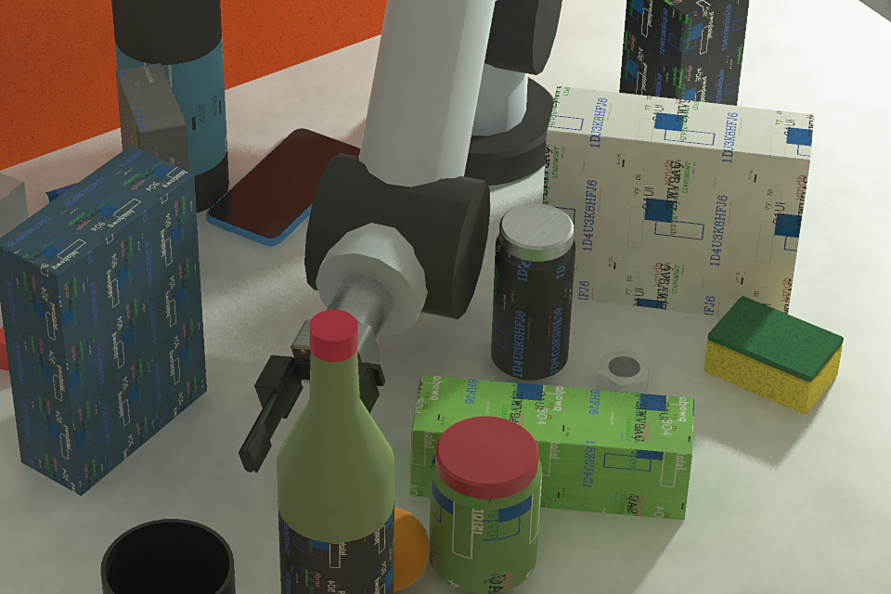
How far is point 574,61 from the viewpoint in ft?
7.27

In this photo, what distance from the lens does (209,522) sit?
5.728 feet

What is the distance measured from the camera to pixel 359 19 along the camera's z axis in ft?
7.85

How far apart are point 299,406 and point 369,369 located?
0.490ft

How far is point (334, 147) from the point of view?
2091 millimetres

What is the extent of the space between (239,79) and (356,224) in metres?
0.59

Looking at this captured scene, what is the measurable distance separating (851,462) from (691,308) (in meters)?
0.20

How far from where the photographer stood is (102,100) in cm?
225.8

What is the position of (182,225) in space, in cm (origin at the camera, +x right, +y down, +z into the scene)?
(-19.2, -5.2, 173.3)

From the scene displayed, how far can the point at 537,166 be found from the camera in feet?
6.81

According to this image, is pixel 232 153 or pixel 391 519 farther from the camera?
pixel 232 153

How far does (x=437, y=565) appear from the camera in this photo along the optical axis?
5.563 ft

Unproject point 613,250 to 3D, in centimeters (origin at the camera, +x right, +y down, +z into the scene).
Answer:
(13.5, -3.8, 191.1)

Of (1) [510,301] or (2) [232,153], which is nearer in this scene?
(1) [510,301]

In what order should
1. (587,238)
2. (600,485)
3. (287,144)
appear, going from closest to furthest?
(600,485)
(587,238)
(287,144)

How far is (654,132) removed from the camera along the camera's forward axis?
6.063 feet

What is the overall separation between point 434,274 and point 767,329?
0.901 ft
